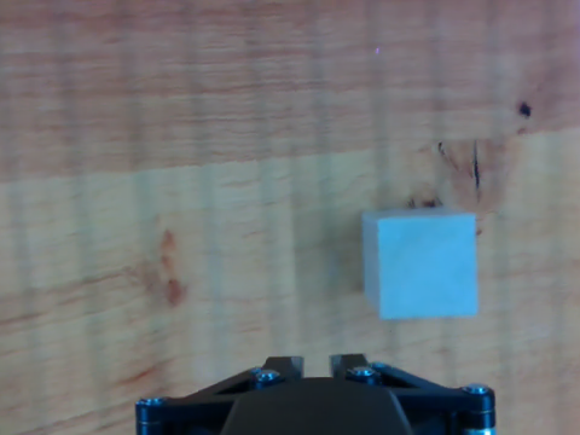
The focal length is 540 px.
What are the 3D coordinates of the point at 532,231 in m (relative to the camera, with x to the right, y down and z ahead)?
(0.171, 0.010, 0.378)

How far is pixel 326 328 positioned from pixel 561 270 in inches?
6.79

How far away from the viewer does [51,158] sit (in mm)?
362

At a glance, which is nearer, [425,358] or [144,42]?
[144,42]

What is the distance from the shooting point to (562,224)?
0.378 metres

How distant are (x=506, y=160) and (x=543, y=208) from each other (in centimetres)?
4.4

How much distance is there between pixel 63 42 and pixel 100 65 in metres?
0.026

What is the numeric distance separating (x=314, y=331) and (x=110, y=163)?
177mm

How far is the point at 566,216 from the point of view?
0.377m

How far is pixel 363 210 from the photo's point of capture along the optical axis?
37.2 cm

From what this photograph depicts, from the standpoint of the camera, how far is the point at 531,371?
387mm

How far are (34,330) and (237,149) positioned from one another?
7.07 inches

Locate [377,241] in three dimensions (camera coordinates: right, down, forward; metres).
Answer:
(0.051, 0.014, 0.314)

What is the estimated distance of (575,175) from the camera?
0.375 meters

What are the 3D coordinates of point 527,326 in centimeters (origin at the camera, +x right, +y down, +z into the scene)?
(17.1, 7.9, 38.4)

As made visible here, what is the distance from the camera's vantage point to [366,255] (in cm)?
35.6

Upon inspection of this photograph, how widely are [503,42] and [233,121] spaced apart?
0.621 feet

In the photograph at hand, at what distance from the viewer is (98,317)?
0.371 metres

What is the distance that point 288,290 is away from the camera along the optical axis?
375 millimetres
